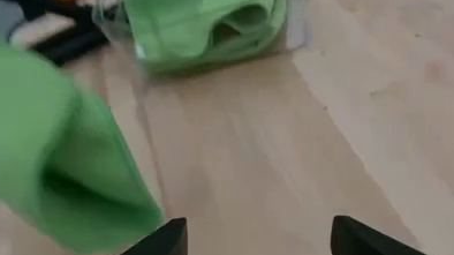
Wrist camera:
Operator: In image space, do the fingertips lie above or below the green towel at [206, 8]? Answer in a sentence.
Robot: The fingertips appear below the green towel at [206, 8] in the image.
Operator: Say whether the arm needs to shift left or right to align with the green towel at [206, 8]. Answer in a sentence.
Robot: In the photo, the green towel at [206, 8] is found to the left of the gripper.
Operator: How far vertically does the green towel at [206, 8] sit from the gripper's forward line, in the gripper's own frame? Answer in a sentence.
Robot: The up/down move of the end effector in its own frame that lines it up with the green towel at [206, 8] is 3.0 inches up.
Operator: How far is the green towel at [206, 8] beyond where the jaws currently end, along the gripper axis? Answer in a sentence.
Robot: The remaining forward travel before the fingers are even with the green towel at [206, 8] is 14.8 inches.
